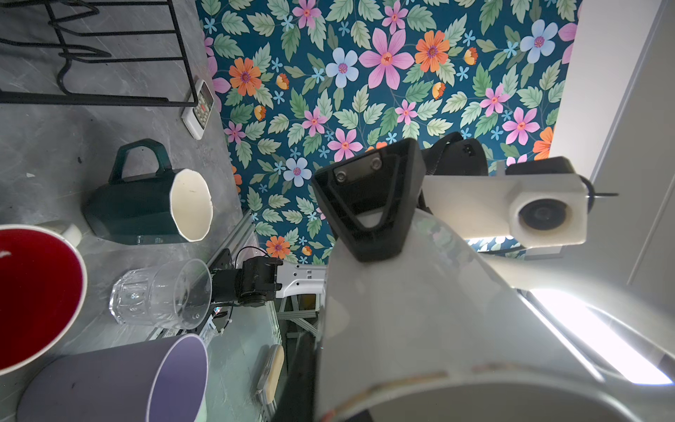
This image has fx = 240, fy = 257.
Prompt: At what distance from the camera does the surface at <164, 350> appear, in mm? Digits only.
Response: 210

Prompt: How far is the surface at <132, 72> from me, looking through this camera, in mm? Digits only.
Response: 347

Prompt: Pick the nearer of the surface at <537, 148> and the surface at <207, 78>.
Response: surface at <207, 78>

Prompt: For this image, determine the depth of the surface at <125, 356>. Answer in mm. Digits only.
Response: 212

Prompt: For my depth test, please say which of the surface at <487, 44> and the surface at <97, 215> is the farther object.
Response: surface at <487, 44>

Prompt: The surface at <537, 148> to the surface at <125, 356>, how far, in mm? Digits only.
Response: 989

